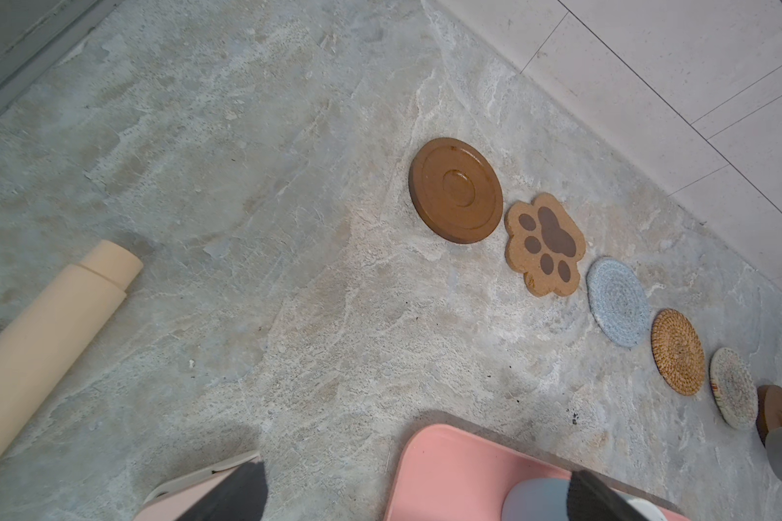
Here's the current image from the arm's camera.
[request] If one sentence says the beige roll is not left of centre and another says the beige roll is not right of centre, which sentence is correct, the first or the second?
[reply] the second
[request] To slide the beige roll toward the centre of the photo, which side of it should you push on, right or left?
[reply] left
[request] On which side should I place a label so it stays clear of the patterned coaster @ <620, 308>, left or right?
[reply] left
